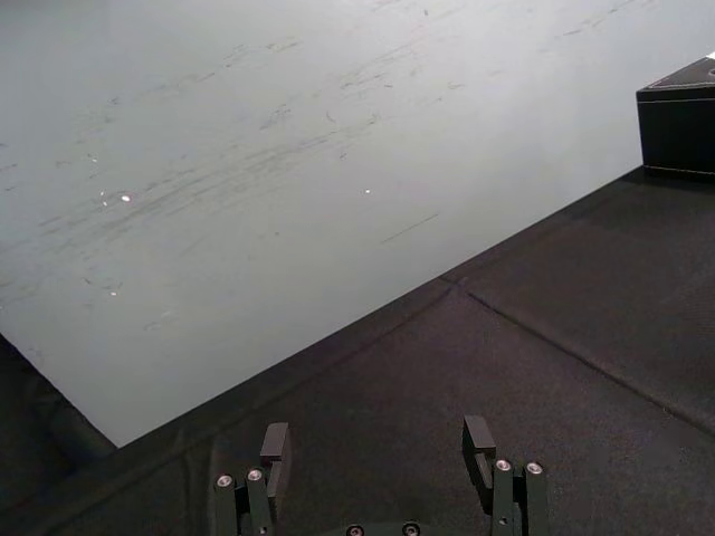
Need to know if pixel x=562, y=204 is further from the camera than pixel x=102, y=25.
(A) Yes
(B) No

A

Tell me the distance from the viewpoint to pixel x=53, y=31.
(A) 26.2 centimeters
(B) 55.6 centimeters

B

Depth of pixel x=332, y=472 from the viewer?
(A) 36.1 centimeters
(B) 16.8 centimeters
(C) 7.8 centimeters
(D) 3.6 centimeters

A

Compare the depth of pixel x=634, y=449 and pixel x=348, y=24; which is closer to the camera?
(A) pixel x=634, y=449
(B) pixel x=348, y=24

A

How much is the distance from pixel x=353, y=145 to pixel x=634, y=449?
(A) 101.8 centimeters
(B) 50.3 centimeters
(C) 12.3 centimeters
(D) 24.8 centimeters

B

